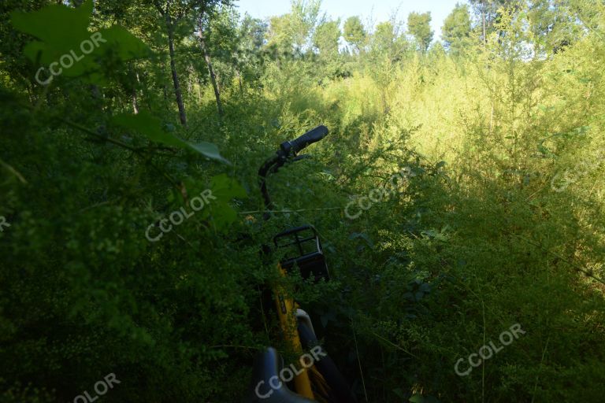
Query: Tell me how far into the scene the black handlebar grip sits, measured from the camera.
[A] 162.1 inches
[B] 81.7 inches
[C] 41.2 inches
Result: [C]
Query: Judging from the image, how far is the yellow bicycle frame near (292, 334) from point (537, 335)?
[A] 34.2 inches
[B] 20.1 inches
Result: [B]
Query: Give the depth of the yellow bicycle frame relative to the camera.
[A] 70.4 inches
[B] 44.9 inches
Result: [B]
